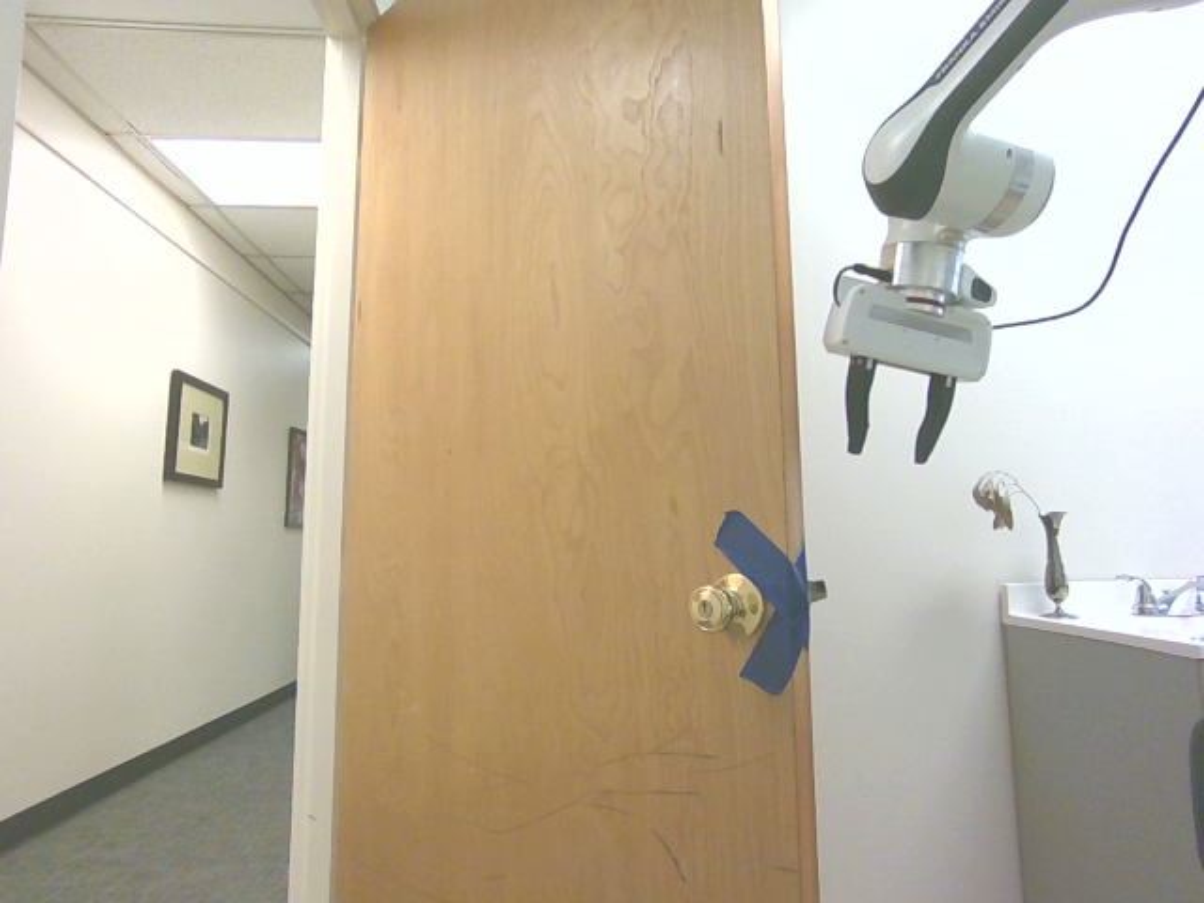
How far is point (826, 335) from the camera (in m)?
0.765
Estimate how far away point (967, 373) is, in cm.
80.2
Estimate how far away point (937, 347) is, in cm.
78.7
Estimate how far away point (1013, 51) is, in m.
0.583
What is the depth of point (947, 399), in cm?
80.2
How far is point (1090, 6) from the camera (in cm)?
55.4
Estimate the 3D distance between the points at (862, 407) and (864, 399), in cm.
0.8
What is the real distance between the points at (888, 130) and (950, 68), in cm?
6.6
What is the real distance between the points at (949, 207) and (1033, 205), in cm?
8.1
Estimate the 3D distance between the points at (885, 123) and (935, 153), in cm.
6.7
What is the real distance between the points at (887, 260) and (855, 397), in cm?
14.9
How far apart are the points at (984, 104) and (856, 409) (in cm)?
29.7
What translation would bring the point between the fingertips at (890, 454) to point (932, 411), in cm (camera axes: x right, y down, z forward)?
4.7, -4.7, 0.6
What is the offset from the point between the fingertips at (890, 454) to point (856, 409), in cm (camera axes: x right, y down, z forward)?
-4.4, -4.8, -2.1
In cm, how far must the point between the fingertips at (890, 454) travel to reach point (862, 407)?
6.8
